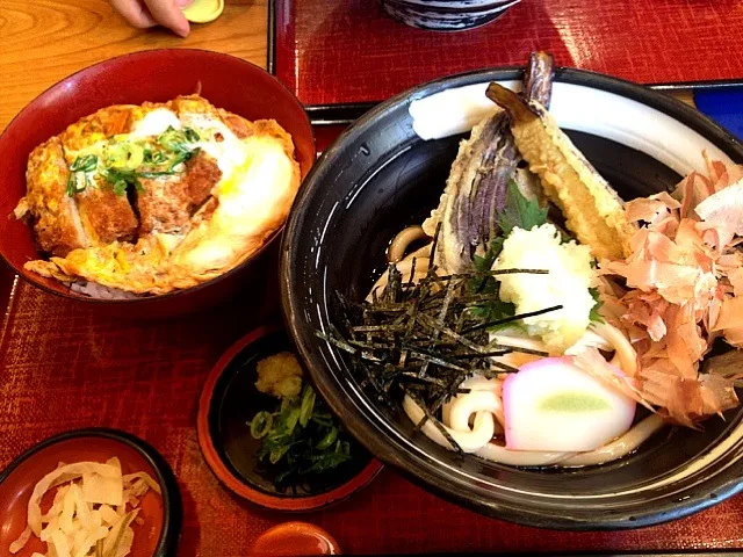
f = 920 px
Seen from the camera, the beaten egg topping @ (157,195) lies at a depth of 0.401 meters.
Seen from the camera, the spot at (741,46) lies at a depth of 0.494 meters.
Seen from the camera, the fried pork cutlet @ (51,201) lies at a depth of 0.402 meters.
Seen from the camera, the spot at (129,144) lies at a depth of 0.412 meters.
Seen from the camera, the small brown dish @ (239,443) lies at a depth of 0.383 meters.
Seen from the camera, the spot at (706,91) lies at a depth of 0.475 meters.
